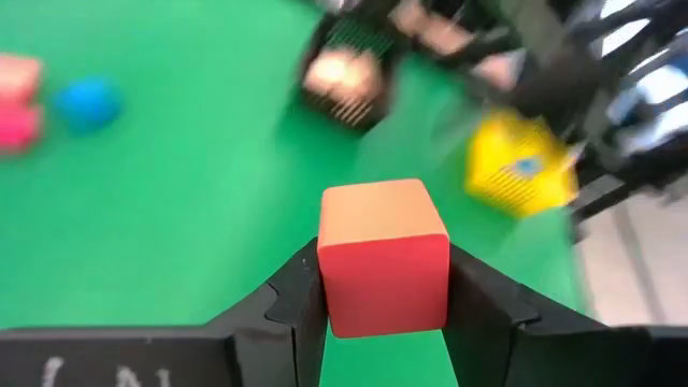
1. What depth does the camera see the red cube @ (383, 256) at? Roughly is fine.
81mm
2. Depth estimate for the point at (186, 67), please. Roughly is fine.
361mm
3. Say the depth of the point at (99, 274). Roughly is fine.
231mm
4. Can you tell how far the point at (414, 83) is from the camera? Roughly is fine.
527mm
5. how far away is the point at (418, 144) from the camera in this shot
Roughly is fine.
446mm
